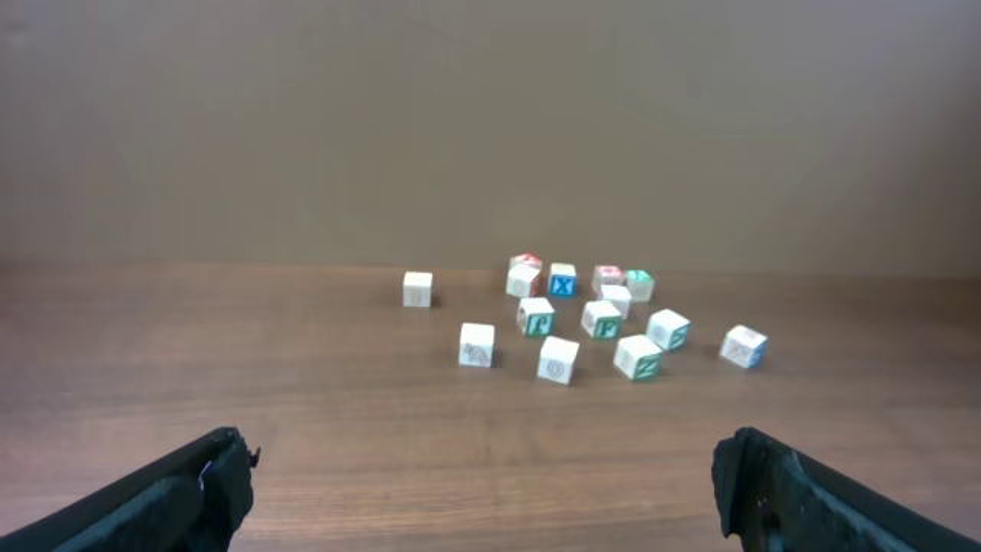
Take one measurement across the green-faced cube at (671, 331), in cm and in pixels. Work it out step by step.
Actual size ≈ 4.4 cm
Edges: (648, 320), (685, 339)
Size in pixels = √((685 - 648)² + (339 - 320)²) = 42 px
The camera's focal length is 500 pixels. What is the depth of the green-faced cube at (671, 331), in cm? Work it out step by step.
Distance = focal length · actual size / size in pixels = 500 · 4.4 / 42 = 52.4 cm
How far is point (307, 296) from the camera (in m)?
0.568
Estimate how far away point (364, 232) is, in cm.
63.3
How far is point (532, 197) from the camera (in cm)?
64.2
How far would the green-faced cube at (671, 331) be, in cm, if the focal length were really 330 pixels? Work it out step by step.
Distance = focal length · actual size / size in pixels = 330 · 4.4 / 42 = 34.6 cm
